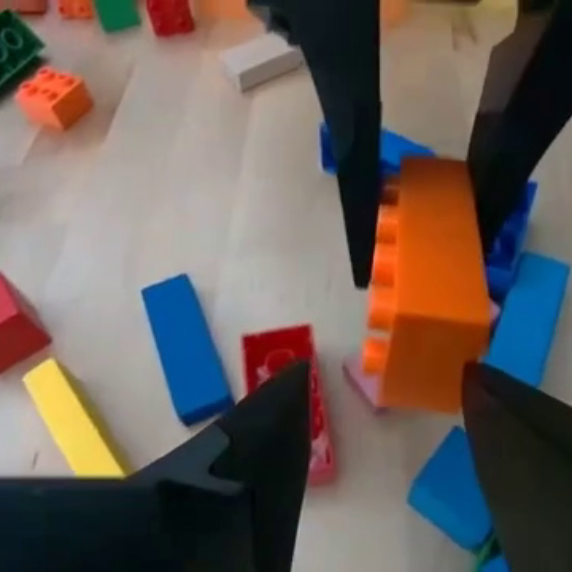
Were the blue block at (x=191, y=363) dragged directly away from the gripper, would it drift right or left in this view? left
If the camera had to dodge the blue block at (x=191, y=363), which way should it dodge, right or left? right
